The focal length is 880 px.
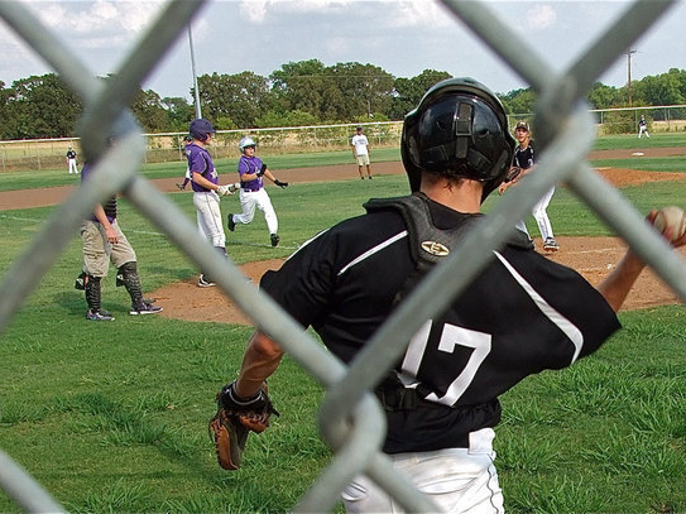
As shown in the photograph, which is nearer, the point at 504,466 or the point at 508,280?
the point at 508,280

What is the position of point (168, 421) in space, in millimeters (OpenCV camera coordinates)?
(-977, 924, 5012)

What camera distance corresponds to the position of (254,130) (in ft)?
162

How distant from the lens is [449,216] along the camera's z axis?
83.6 inches

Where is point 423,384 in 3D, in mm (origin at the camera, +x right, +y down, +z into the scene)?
(201, 317, 2171)

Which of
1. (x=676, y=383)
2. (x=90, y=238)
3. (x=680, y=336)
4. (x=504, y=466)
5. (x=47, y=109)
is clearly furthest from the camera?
(x=47, y=109)

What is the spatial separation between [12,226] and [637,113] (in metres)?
41.8

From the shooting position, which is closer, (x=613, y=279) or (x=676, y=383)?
(x=613, y=279)

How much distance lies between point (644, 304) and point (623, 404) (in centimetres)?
280

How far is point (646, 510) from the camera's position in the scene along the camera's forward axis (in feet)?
11.3

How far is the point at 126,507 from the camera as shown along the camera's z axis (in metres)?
3.82

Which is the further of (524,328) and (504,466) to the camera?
(504,466)

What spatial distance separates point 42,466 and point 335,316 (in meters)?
2.78

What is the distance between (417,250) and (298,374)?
3.76 meters

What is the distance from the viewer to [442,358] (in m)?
2.12

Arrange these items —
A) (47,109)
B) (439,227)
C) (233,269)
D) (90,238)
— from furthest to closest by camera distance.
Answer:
(47,109) → (90,238) → (439,227) → (233,269)

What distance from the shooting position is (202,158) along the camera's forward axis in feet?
31.4

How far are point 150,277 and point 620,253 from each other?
213 inches

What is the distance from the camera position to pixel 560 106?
670 mm

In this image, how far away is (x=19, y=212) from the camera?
21592mm

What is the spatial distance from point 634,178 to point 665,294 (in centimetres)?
1284

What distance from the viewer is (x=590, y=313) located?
2.12 metres

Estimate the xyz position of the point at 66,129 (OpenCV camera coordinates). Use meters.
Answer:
(-15.93, -7.37, 51.90)
